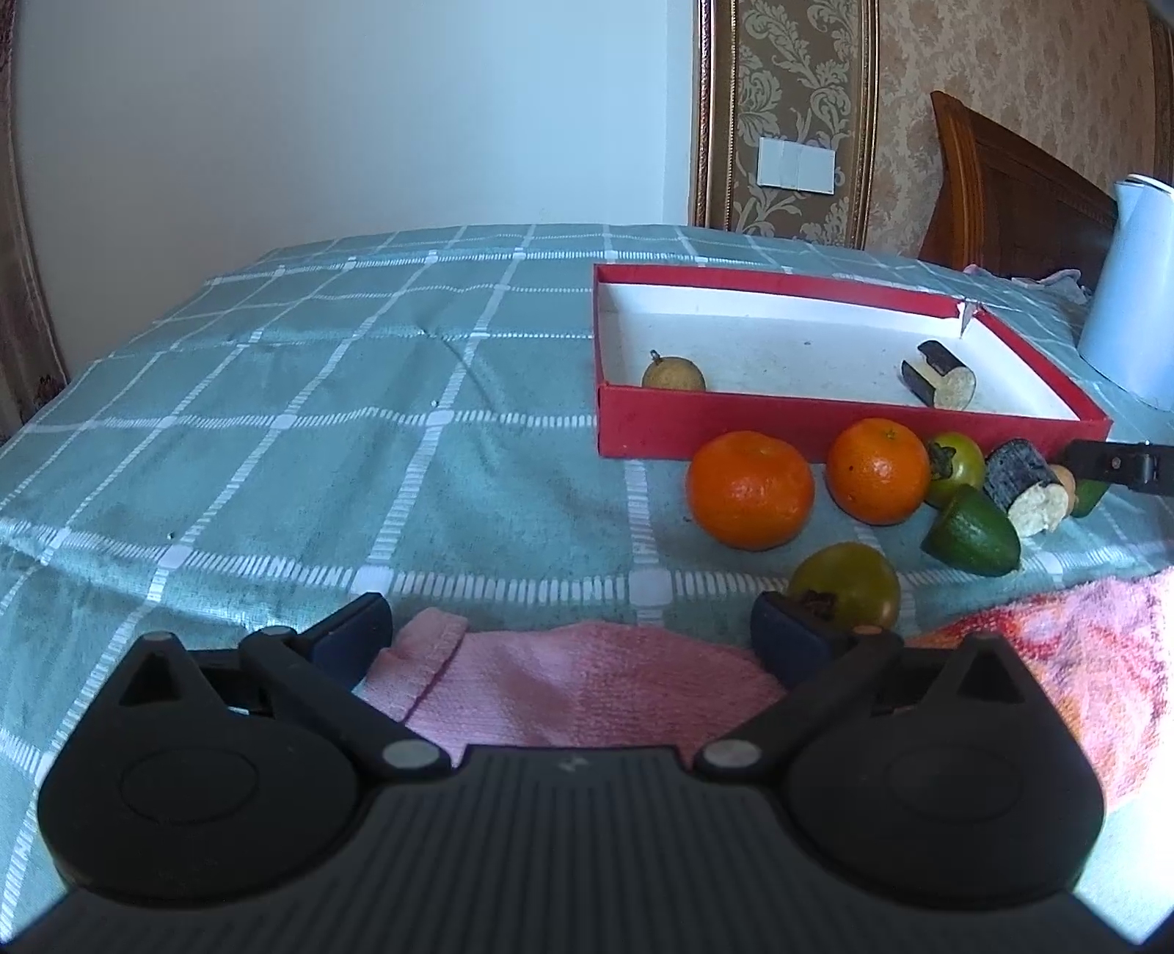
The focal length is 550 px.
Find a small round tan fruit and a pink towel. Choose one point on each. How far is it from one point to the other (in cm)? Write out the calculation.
Small round tan fruit: pixel (666, 372), depth ≈ 24.2 cm
Pink towel: pixel (585, 684), depth ≈ 12.2 cm
Gap in the image plane ≈ 10.1 cm
Depth gap = 24.2 - 12.2 = 12.0 cm
Distance = √(gap in the image plane² + depth gap²) = √(10.1² + 12.0²) = 15.7 cm
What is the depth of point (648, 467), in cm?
22.5
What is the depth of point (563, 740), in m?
0.109
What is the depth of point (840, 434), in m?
0.197
